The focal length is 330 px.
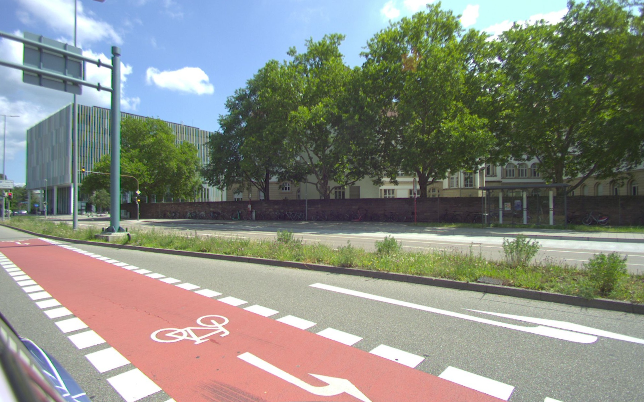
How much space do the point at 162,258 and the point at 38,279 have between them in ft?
8.96

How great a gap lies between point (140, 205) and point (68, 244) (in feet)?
140

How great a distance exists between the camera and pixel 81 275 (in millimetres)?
7103

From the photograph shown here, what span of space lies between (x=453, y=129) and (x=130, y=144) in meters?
50.8

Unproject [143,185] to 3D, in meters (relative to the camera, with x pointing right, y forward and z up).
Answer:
(-25.28, 48.73, 2.10)

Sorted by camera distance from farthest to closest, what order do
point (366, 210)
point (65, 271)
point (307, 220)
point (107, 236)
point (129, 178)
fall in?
point (129, 178), point (307, 220), point (366, 210), point (107, 236), point (65, 271)

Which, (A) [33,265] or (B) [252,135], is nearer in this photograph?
(A) [33,265]

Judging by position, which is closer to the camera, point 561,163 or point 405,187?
point 561,163

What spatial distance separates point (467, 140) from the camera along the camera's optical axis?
986 inches

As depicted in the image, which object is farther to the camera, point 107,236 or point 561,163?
point 561,163

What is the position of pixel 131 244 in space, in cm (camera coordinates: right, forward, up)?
(-610, 1099, -143)

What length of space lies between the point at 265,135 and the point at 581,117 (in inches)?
951

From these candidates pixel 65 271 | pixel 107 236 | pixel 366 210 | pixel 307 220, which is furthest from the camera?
pixel 307 220

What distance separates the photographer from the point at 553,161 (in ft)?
86.9

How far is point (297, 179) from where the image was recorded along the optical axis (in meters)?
36.2

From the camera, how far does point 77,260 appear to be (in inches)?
355

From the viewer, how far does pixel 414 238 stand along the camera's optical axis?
1808 cm

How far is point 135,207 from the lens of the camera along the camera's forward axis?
53057mm

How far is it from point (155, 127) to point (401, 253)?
180ft

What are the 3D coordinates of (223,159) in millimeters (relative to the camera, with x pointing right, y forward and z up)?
(-9391, 33650, 3973)

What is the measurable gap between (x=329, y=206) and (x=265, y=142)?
8.95 metres

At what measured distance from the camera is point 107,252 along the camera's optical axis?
34.3 feet

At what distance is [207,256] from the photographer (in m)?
8.90
